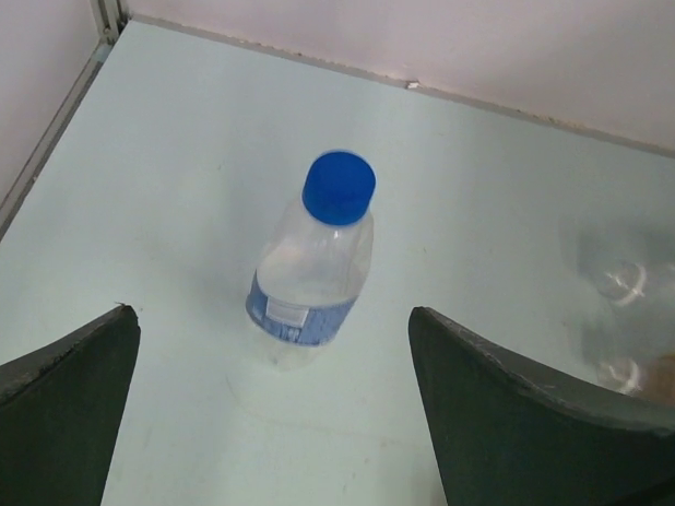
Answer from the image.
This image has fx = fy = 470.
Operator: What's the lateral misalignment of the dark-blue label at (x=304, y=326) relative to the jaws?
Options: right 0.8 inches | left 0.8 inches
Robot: right 0.8 inches
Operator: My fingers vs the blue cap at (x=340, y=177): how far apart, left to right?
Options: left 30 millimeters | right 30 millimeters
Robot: right 30 millimeters
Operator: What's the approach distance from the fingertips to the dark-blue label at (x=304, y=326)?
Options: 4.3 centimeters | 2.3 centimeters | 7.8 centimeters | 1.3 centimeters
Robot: 7.8 centimeters
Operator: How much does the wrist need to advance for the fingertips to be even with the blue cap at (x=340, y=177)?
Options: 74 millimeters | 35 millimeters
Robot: 74 millimeters
